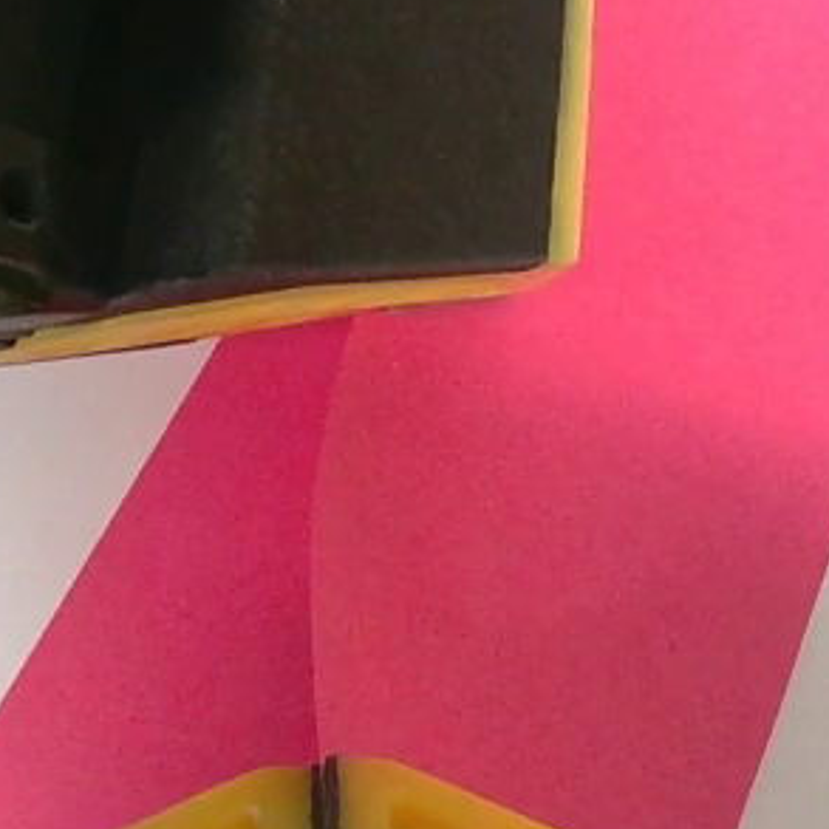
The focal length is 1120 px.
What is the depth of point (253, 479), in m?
0.16
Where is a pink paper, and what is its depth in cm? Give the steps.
Location: (168, 683)
Endpoints: (71, 591), (316, 739)
Span in the image = sqrt((316 - 71)^2 + (739 - 591)^2) = 286 px
Actual span: about 3.9 cm
Distance from the camera = focal length * actual span / span in the image = 1120 * 3.9 / 286 = 15.3 cm
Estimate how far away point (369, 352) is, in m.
0.17
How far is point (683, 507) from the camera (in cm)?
16.8
